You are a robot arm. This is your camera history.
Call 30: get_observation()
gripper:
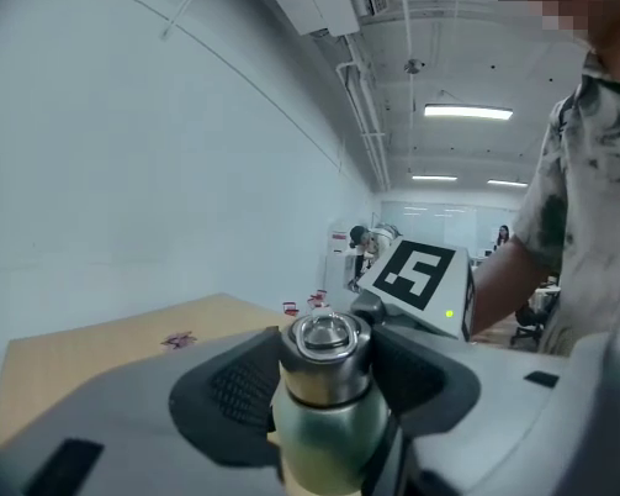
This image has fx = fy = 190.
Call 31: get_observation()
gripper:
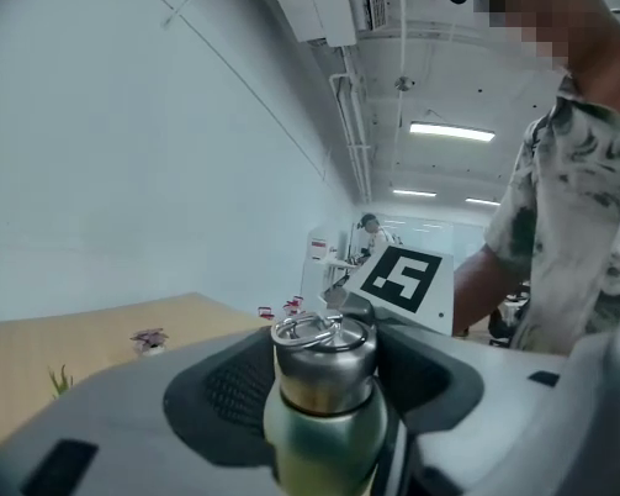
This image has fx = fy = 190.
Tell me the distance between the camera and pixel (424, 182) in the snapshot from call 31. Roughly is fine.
5.4 m.
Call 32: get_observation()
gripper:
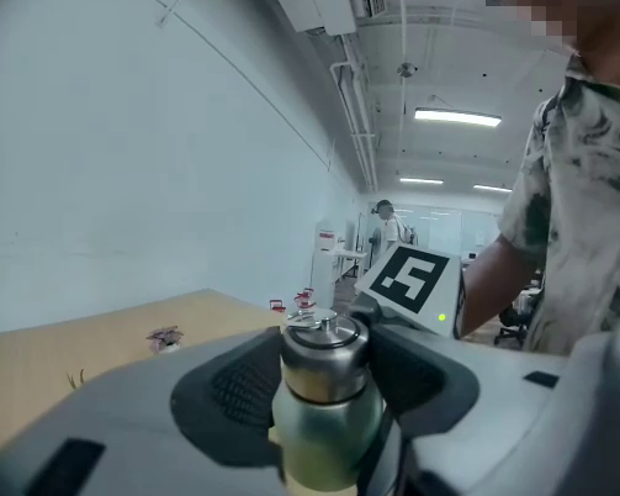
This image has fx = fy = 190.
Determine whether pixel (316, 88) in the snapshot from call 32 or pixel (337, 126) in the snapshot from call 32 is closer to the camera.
Pixel (316, 88) in the snapshot from call 32.
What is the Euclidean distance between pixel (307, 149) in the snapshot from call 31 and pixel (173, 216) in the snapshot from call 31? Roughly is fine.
1.9 m.
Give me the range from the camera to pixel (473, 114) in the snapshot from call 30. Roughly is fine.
1.5 m.
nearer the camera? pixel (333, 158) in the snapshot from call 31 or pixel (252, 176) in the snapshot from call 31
Pixel (252, 176) in the snapshot from call 31.
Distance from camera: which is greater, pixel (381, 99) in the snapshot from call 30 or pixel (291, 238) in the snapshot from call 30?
Pixel (381, 99) in the snapshot from call 30.
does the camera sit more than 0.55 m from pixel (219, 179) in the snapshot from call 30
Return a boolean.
True
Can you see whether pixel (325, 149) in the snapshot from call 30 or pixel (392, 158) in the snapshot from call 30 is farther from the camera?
Pixel (392, 158) in the snapshot from call 30.
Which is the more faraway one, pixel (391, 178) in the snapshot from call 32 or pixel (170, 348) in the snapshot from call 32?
Pixel (391, 178) in the snapshot from call 32.
